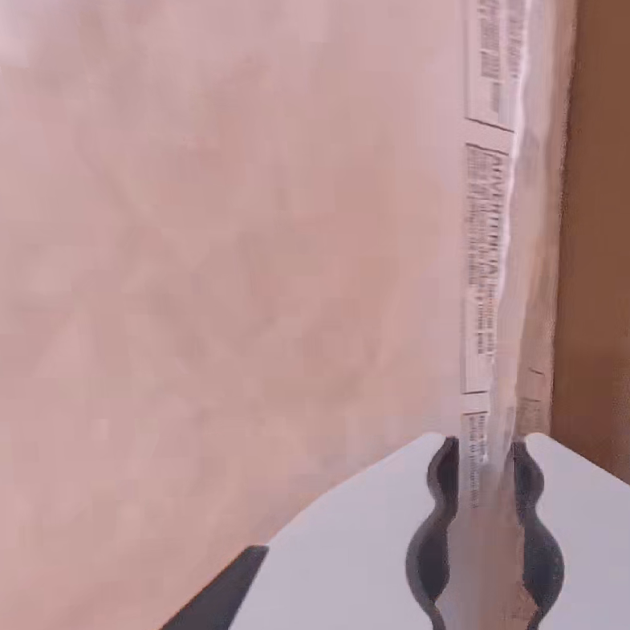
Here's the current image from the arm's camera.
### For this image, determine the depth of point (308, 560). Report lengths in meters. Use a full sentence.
Looking through the camera, point (308, 560) is about 0.090 meters away.

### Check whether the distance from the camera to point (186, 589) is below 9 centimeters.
no

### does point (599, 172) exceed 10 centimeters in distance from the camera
yes

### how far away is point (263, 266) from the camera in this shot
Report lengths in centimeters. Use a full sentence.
The distance from the camera to point (263, 266) is 15.2 centimeters.

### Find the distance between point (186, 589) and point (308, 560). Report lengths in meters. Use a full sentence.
Measured point to point, point (186, 589) and point (308, 560) are 0.064 meters apart.

